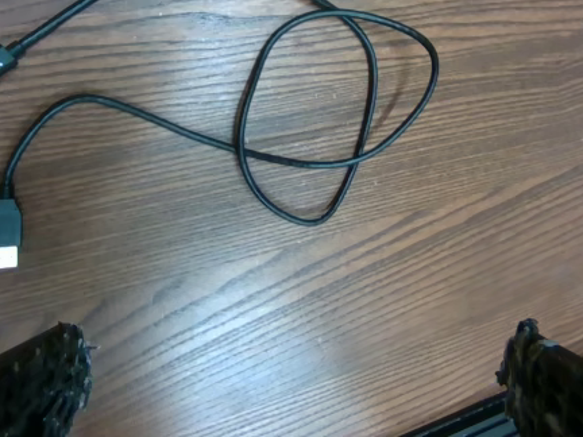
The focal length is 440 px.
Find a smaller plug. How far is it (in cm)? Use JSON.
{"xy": [4, 220], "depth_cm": 23.8}
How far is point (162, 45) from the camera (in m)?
0.250
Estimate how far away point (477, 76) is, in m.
0.319
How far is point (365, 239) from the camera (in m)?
0.324
